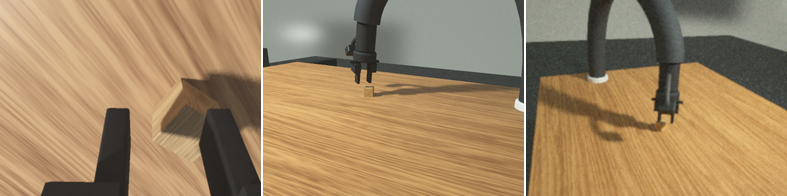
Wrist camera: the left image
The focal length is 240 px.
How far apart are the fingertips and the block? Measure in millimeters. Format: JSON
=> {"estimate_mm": 16}
